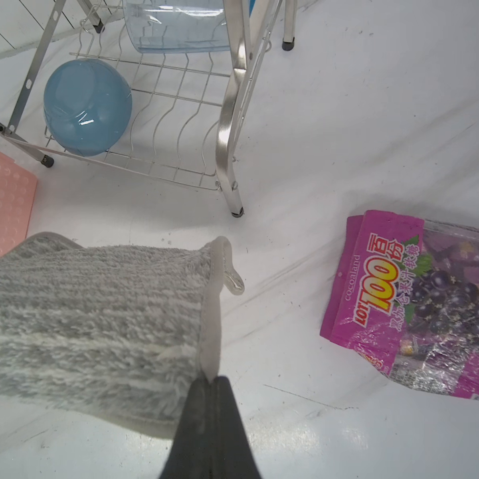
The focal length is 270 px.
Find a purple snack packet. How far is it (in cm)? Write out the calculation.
Location: (450, 308)
Endpoints: (431, 391), (467, 227)
Span in the image = √((467 − 431)² + (391 − 227)²) = 168 px
Actual span ≈ 14.0 cm
Depth = focal length × actual span ÷ span in the image = 270 × 14.0 ÷ 168 = 22.5 cm
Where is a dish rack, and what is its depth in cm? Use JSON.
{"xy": [192, 90], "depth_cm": 39.2}
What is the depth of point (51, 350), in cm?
11.0
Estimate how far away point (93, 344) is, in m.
0.108
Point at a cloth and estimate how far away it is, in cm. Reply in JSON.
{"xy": [62, 325], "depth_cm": 11.3}
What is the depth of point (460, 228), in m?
0.246
